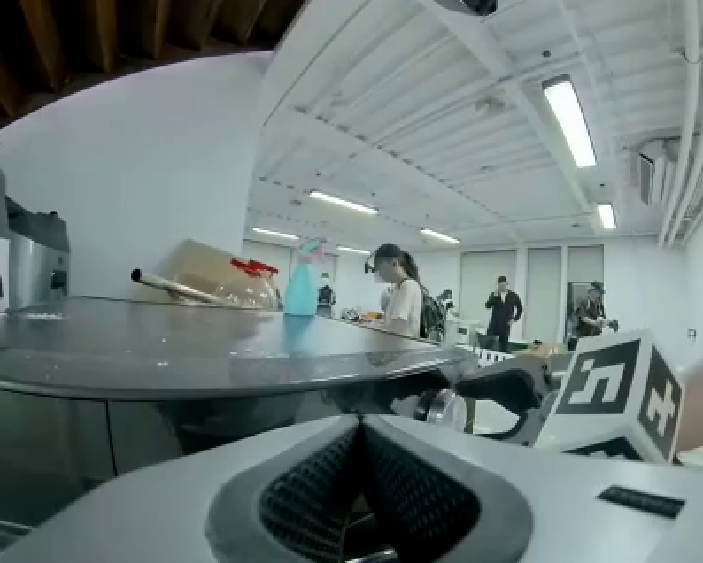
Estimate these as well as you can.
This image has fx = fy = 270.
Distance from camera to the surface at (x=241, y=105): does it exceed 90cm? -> Yes.
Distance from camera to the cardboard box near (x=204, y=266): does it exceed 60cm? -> Yes.
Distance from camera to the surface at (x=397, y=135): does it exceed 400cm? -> No.
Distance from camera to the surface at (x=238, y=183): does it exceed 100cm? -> Yes.
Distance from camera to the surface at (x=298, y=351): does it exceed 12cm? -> Yes.
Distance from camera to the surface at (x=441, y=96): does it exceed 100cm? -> Yes.
